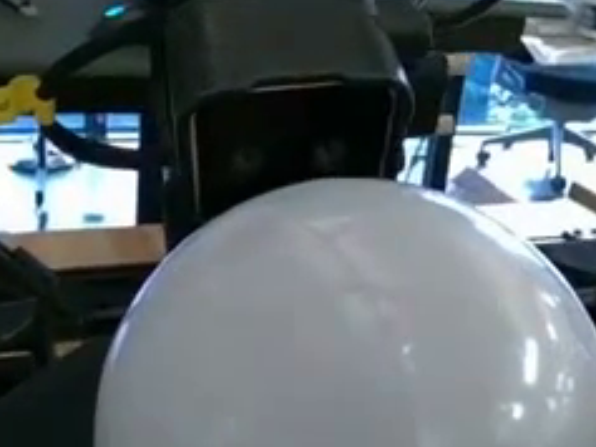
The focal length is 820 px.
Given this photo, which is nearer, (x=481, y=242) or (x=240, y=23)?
(x=481, y=242)

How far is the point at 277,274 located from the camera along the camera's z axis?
81mm

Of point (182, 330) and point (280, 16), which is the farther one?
point (280, 16)

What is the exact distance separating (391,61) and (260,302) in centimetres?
10.4

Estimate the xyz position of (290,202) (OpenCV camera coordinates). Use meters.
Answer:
(-0.001, -0.002, 0.089)

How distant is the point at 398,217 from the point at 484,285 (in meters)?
0.011

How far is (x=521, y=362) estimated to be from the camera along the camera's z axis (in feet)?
0.257

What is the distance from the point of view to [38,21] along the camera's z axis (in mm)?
976

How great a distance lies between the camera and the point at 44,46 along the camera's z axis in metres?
0.856

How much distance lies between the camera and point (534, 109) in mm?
3602

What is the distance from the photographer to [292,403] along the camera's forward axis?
75 mm

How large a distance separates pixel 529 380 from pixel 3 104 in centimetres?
79.9

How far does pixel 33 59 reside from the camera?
0.808m

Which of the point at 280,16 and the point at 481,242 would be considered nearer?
the point at 481,242

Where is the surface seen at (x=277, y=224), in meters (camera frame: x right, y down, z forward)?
(-0.002, 0.000, 0.086)

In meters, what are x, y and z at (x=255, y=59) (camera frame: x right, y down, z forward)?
(-0.009, -0.034, 0.168)

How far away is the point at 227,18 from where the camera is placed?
177 mm

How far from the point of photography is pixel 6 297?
562mm

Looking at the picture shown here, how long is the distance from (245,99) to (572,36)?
2.223 metres

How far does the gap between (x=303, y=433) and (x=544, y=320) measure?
1.08 inches
